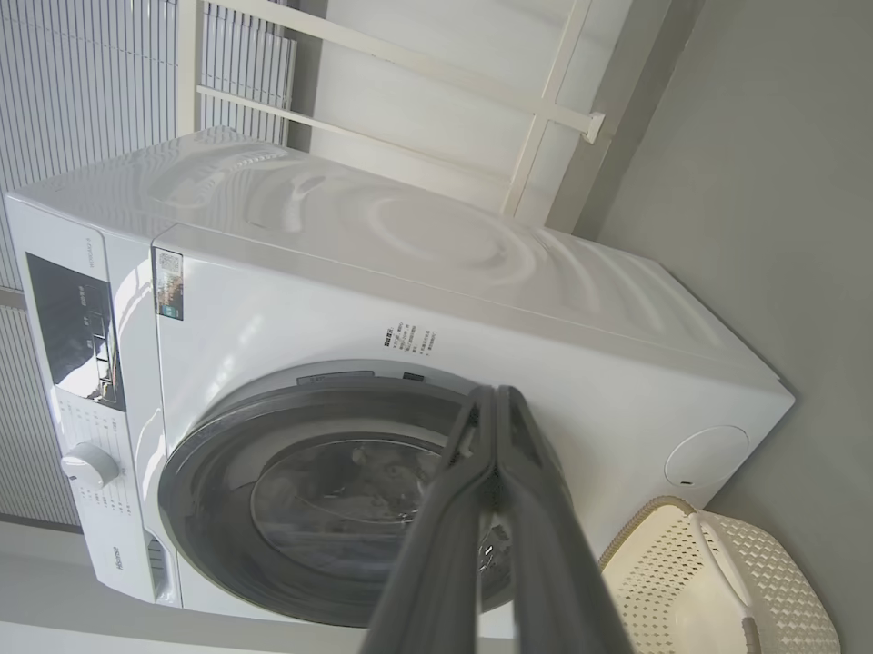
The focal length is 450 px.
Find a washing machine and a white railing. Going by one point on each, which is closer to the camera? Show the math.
Washing machine: pixel (284, 302), depth: about 40.3 cm
White railing: pixel (534, 103), depth: about 119.6 cm
Compare the depths: 40.3 < 119.6
Closer: washing machine
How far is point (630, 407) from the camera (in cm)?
49.8
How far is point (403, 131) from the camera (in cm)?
123.5
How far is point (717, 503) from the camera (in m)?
0.612
